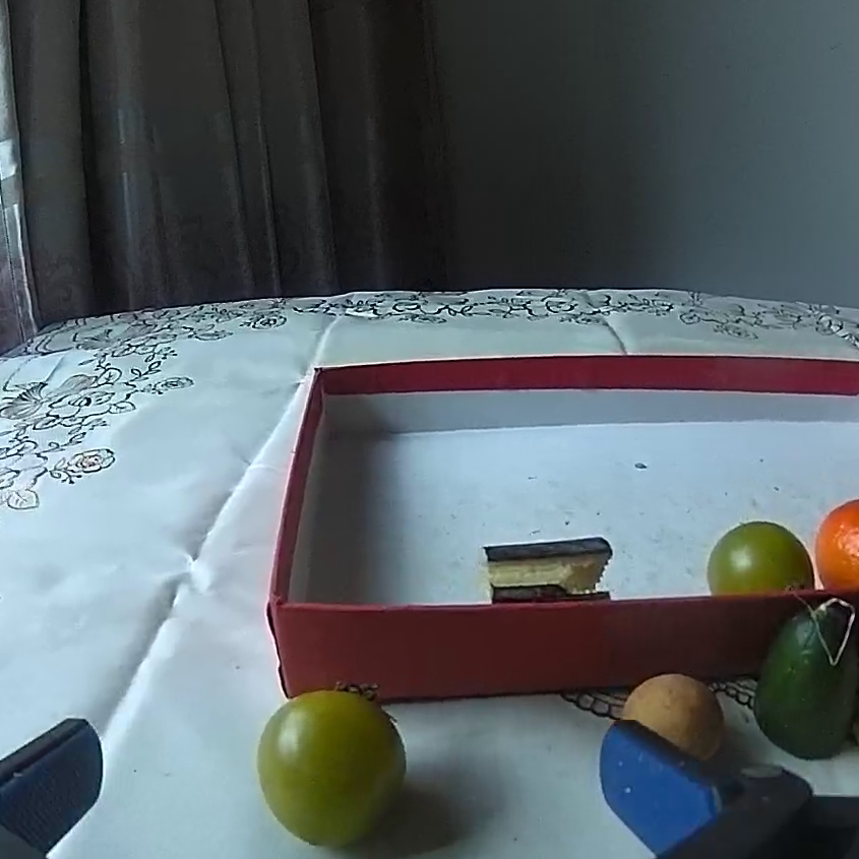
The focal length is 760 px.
direction to move the green tomato at pixel <755, 556> to reach the green fruit at pixel <331, 762>, left or right: left
the green fruit at pixel <331, 762> is the destination; in depth from the camera, the tray at pixel <422, 465> goes closer
toward the green tomato at pixel <755, 556>, the camera-relative depth direction for the tray at pixel <422, 465>: closer
Compared with the green tomato at pixel <755, 556>, the tray at pixel <422, 465> sits to the left in the photo.
the on-screen vertical direction for getting the green fruit at pixel <331, 762> to the tray at pixel <422, 465> is up
Vertical direction of the green tomato at pixel <755, 556> from the green fruit at pixel <331, 762> in the frame: up
